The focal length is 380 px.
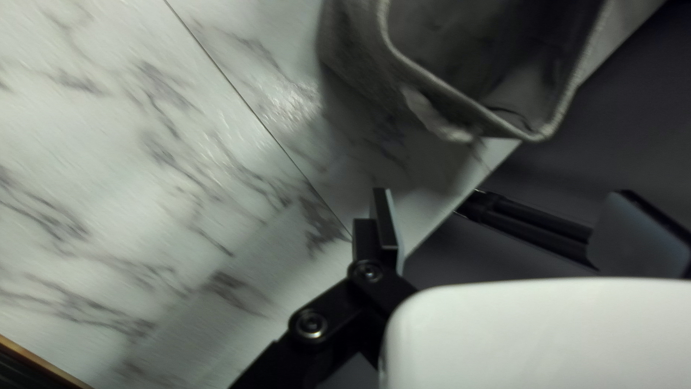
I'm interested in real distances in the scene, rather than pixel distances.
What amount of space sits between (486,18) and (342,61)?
0.182 meters

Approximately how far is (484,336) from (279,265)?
347 mm

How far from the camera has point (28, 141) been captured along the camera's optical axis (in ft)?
0.934

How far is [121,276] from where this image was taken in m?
0.337

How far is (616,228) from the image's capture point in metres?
0.137

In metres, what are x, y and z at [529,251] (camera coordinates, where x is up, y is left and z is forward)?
(-0.059, -0.211, 0.411)

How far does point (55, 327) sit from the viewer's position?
1.068 feet

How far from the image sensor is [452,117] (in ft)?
1.075

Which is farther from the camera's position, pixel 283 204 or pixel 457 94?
pixel 283 204

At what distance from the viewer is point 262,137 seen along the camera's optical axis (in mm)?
360

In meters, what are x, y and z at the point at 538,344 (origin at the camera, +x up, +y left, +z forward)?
(-0.026, -0.036, 0.067)

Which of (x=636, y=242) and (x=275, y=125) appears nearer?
(x=636, y=242)

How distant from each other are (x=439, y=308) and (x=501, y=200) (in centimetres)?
44.5

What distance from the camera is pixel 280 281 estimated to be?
0.407m

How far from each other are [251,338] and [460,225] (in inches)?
11.25

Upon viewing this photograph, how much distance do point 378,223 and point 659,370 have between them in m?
0.074

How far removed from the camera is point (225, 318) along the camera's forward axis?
0.391 metres

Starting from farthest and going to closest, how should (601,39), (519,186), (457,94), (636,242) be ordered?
(601,39)
(519,186)
(457,94)
(636,242)

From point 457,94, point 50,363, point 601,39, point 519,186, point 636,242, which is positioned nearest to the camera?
point 636,242

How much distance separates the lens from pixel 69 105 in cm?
29.0

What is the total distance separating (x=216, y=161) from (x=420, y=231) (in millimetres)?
261

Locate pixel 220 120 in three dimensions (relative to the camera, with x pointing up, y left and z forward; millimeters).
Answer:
(68, 103, 340)

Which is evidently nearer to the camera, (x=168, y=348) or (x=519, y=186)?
(x=168, y=348)
